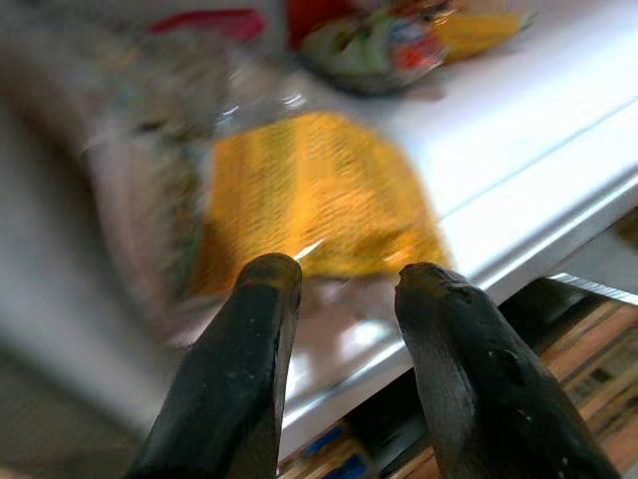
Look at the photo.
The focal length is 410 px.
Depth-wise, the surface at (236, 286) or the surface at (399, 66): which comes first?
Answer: Looks like the surface at (236, 286).
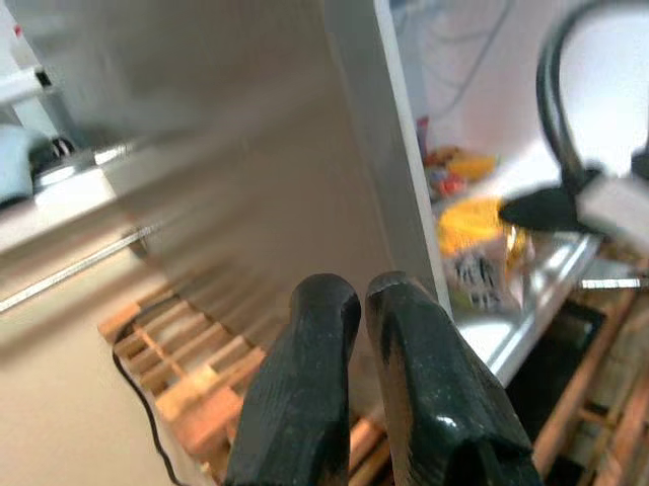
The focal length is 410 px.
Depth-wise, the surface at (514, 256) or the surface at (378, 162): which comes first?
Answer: Looks like the surface at (378, 162).
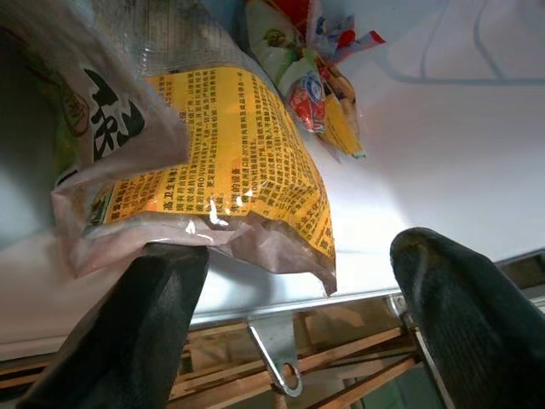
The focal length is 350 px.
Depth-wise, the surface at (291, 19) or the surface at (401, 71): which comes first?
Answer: Looks like the surface at (291, 19).
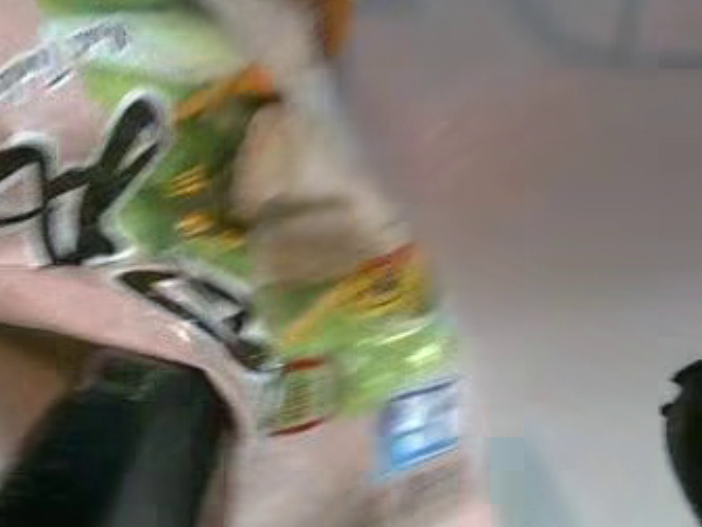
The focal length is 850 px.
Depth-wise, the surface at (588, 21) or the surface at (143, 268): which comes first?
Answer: Looks like the surface at (143, 268).
